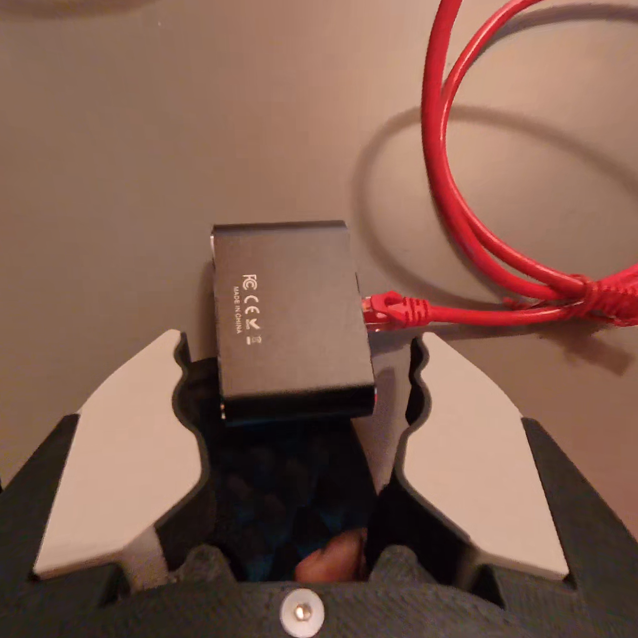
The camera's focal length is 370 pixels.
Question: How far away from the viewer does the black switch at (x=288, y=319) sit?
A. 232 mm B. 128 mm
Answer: B

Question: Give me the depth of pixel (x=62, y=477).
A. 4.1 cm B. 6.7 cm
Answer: B

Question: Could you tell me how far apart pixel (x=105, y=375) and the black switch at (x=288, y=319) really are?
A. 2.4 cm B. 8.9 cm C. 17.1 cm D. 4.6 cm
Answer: B

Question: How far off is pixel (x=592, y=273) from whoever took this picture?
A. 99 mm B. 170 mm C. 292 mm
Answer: B

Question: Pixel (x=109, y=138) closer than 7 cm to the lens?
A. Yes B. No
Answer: B

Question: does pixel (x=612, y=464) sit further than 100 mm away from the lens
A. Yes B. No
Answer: A

